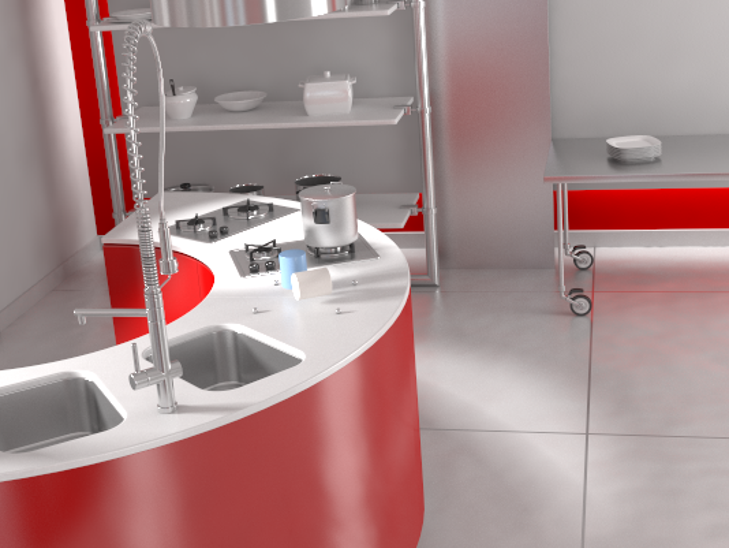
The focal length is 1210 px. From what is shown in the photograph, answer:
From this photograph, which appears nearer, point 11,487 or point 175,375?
point 11,487

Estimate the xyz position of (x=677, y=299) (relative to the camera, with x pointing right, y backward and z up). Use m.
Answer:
(1.47, -5.77, -0.12)

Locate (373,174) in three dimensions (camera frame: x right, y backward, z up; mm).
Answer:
(46, -6376, 526)

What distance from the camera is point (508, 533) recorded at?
3946mm

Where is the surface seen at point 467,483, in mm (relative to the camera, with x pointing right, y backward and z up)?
(357, -4268, -725)

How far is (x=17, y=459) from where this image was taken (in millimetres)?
2717

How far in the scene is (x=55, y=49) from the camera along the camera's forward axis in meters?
6.58

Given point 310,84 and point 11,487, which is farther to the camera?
point 310,84

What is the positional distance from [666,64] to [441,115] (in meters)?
1.12

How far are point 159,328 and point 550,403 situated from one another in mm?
2357

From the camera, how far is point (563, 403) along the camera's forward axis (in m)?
4.81

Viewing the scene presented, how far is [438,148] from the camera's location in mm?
6189

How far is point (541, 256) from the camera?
628 centimetres

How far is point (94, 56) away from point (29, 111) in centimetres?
51

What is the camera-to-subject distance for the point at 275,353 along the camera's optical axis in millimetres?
3298

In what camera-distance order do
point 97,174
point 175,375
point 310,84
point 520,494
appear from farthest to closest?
point 97,174 → point 310,84 → point 520,494 → point 175,375

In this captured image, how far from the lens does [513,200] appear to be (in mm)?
6208

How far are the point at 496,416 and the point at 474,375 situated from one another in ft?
1.31

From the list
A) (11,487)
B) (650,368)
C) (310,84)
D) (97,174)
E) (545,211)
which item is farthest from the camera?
(97,174)

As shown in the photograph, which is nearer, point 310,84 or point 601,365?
point 601,365

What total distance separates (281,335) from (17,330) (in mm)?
3068

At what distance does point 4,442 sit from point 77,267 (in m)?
3.78

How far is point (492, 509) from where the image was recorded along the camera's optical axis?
4.10m
